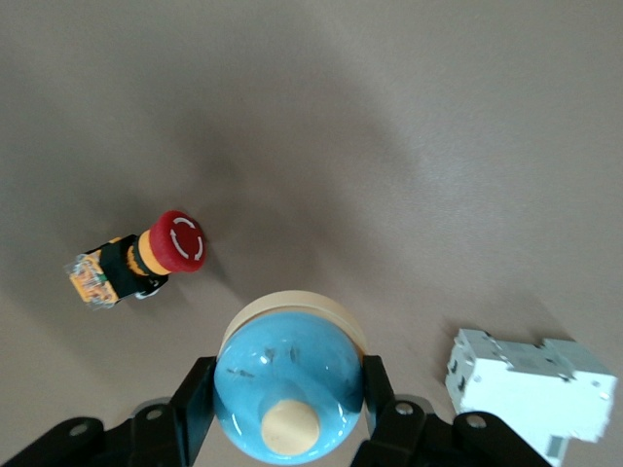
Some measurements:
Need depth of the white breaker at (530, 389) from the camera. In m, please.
The camera is 0.20 m from the white breaker at (530, 389).
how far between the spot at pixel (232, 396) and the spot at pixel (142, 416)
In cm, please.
Just about 3 cm.
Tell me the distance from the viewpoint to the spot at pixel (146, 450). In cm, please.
Looks like 9 cm.
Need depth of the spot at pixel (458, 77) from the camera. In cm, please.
It's roughly 20 cm from the lens.
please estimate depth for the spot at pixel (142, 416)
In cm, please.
Its depth is about 11 cm.
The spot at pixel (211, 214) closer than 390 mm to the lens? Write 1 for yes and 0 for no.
1
